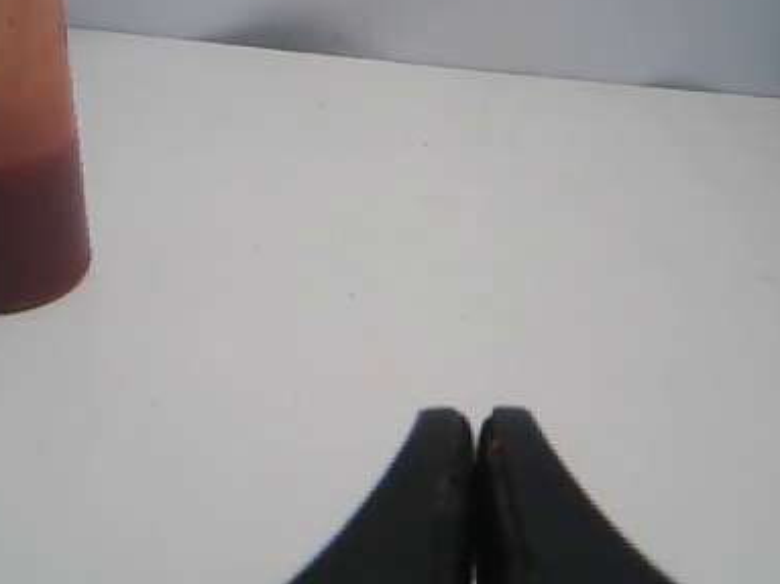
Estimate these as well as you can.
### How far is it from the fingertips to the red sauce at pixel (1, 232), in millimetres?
352

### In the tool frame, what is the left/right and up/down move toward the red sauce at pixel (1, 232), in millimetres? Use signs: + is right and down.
-186, 63

